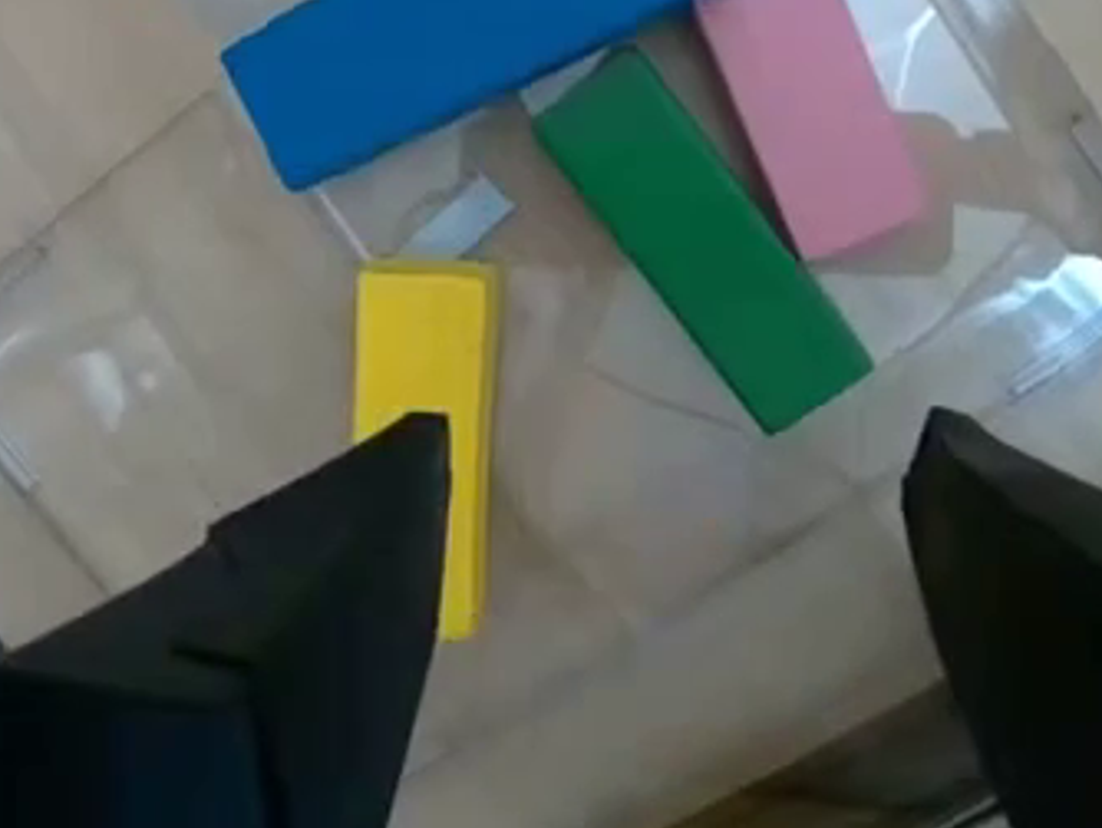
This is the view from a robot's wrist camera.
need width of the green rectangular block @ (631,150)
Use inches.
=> 0.9 in.
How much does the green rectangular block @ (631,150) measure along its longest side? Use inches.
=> 2.9 in.
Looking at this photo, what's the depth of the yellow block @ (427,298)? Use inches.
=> 7.9 in.
